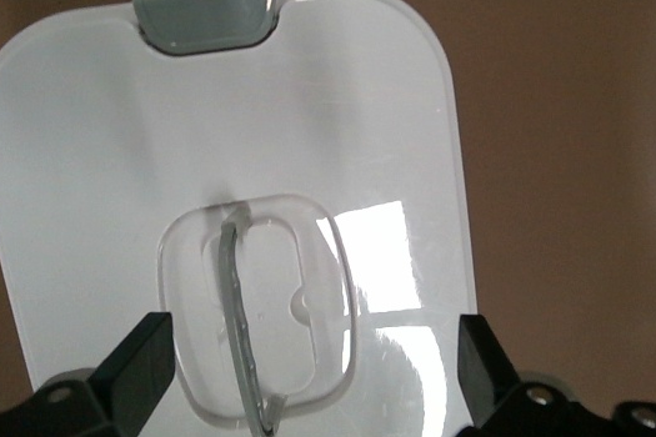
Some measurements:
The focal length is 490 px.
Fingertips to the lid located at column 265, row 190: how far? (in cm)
~9.7 cm
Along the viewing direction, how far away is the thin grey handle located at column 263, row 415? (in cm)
~25.1 cm
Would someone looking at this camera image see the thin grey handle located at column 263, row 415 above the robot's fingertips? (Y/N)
N
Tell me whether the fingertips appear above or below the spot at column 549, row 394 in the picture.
above
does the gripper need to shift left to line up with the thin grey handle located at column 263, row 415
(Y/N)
Y
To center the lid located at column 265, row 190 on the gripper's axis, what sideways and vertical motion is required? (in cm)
left by 3.1 cm, up by 3.9 cm
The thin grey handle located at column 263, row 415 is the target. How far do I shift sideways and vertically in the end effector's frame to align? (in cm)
left by 3.3 cm, down by 7.9 cm
